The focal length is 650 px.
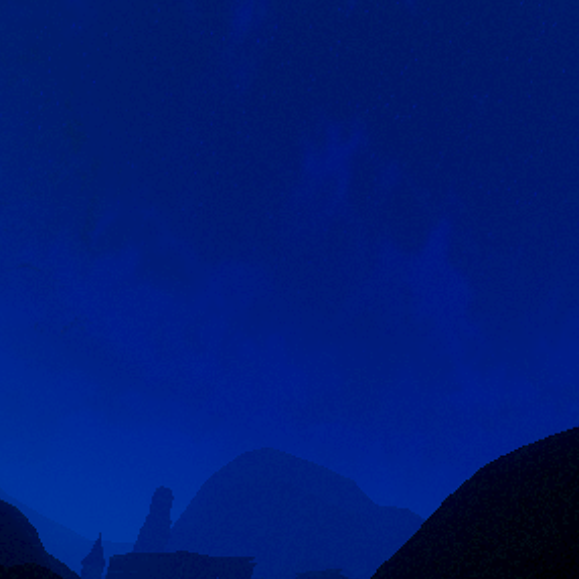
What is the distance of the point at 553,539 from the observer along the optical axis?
17.6 metres

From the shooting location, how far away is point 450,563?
22.9 meters

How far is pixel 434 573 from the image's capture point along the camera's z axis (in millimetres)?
23035

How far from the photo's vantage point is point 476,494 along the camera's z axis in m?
27.2

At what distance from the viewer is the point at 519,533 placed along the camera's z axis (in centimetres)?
2071

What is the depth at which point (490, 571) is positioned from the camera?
769 inches
